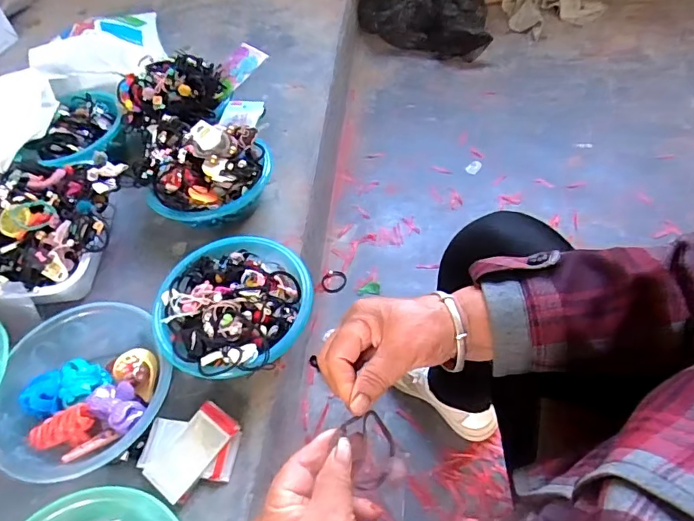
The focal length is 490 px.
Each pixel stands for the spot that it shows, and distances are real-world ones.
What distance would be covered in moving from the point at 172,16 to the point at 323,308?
3.325 feet

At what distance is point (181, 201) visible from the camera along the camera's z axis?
824mm

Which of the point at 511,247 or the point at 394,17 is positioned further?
the point at 394,17

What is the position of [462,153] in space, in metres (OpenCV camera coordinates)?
(0.292, -0.271, 1.234)

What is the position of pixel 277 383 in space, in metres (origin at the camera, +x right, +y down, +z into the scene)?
(-0.100, 0.176, 0.714)

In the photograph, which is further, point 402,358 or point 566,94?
point 566,94

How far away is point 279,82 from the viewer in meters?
1.14

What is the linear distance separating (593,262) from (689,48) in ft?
4.59

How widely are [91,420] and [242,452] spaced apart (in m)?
0.20

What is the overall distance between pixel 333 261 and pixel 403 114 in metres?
0.52

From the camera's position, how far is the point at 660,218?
3.451ft

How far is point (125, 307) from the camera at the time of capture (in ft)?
2.41

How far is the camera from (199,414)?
0.68 m

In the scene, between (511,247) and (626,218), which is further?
(626,218)

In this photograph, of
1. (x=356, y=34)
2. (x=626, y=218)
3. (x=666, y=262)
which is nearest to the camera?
(x=666, y=262)

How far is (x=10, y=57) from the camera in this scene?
1.38m

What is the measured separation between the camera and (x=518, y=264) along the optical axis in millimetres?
392

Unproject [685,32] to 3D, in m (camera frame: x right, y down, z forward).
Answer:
(0.992, -0.670, 1.415)

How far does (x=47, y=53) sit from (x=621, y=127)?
1.34 metres

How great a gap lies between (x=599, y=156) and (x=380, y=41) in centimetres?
73.5

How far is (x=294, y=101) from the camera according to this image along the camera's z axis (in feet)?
3.65

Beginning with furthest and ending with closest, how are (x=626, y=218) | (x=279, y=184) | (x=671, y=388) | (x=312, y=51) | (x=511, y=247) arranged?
1. (x=312, y=51)
2. (x=626, y=218)
3. (x=279, y=184)
4. (x=511, y=247)
5. (x=671, y=388)

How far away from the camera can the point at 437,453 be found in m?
0.81
